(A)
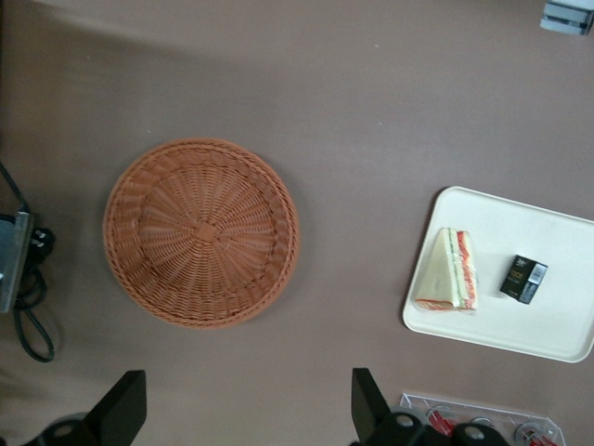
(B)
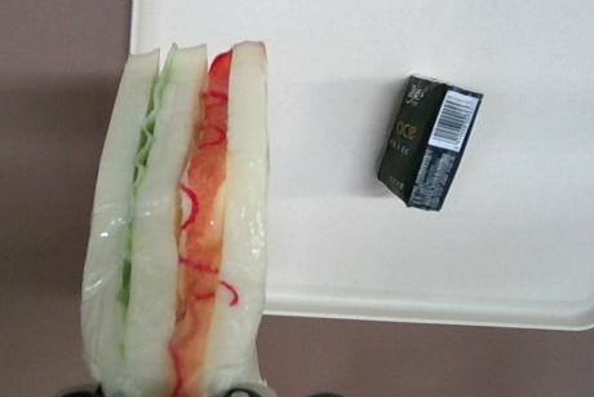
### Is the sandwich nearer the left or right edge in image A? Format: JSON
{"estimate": "right"}

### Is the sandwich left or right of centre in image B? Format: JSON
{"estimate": "left"}

